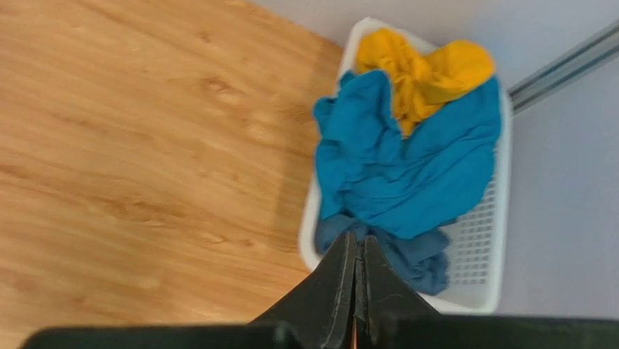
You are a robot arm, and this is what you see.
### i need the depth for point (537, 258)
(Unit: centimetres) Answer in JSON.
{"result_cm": 53.5}

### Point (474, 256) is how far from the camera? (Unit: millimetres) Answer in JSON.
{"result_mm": 571}

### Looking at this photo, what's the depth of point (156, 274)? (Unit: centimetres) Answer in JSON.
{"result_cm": 50.4}

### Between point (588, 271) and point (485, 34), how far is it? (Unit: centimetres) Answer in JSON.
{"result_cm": 33.0}

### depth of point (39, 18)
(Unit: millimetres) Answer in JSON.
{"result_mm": 546}

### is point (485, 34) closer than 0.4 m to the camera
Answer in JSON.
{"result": false}

